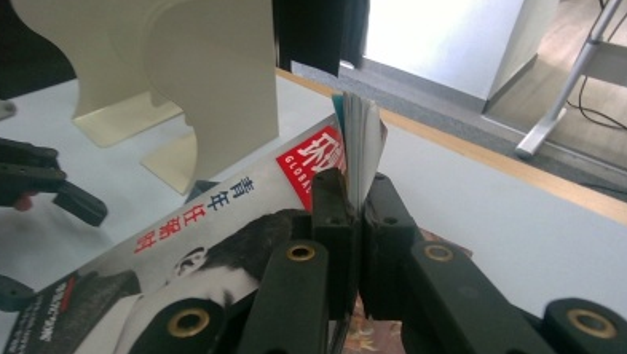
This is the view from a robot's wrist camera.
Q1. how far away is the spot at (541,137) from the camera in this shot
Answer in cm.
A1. Measured from the camera, the spot at (541,137) is 150.0 cm away.

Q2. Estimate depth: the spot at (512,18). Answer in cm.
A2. Along the camera's viewing axis, the spot at (512,18) is 141.7 cm out.

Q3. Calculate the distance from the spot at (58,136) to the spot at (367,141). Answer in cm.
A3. From the spot at (58,136) to the spot at (367,141) it is 45.6 cm.

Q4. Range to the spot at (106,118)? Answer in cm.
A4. The camera sees the spot at (106,118) at a depth of 44.2 cm.

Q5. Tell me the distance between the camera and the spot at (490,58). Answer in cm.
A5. Looking through the camera, the spot at (490,58) is about 155.0 cm away.

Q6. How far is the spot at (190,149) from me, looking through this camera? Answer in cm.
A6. The camera is separated from the spot at (190,149) by 39.7 cm.

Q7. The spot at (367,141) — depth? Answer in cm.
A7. Along the camera's viewing axis, the spot at (367,141) is 9.3 cm out.

